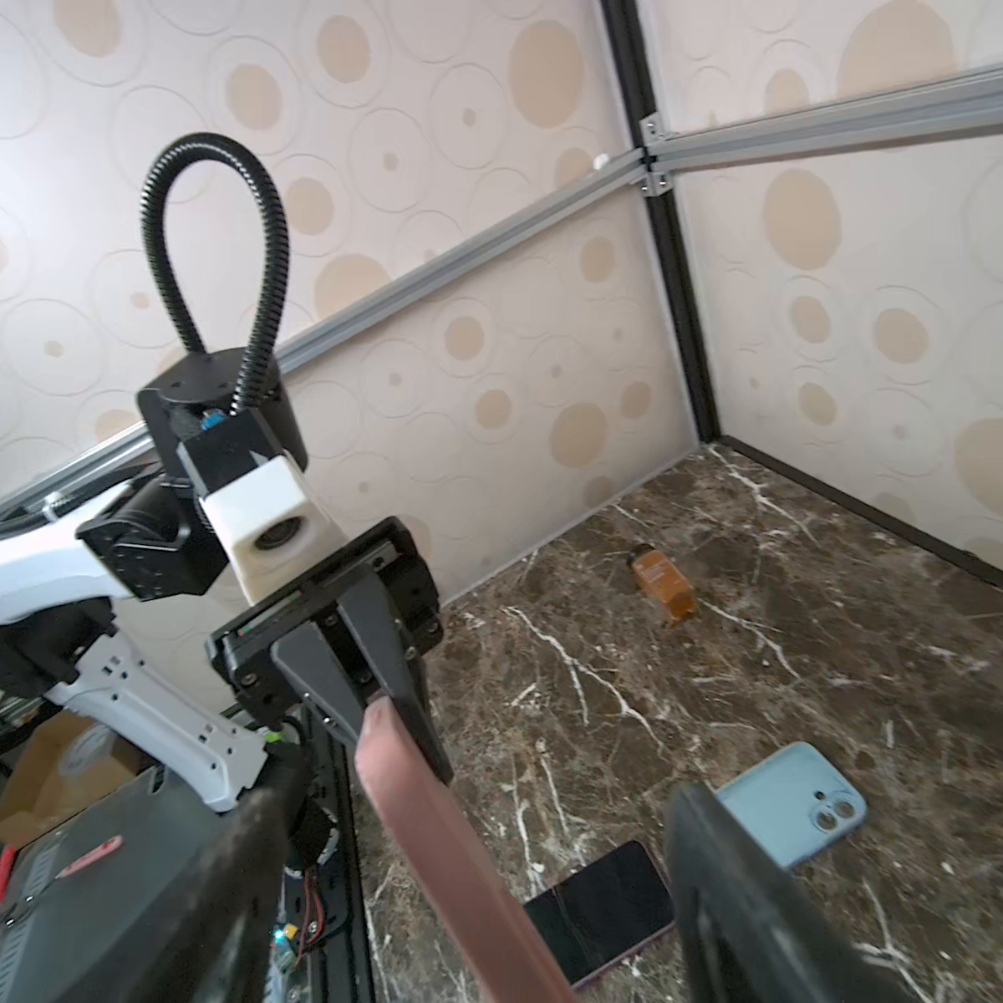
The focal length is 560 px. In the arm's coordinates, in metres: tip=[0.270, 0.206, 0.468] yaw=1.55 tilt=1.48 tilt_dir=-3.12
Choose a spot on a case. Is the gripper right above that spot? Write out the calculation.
Case: pixel (436, 850)
Going straight down, the gripper lands at: (511, 878)
Offset right in the image ≈ -0.010 m
Offset up in the image ≈ 0.002 m
Image right, in the arm's axes = (cos(yaw), sin(yaw)) = (cos(1.55), sin(1.55)) = (0.021, 1.000)
Image up, in the arm's axes = (-sin(yaw), cos(yaw)) = (-1.000, 0.021)
Move = offset right × image right + offset up × image up = -0.010 × (0.021, 1.000) + 0.002 × (-1.000, 0.021) = (-0.002, -0.010) m
Target = tip + move = (0.270, 0.206) + (-0.002, -0.010) = (0.268, 0.196) m
Length of the move = √((-0.002)² + (-0.010)²) = 0.010 m
Lined up (within 0.02 m)? 0.010 < 0.02, so yes
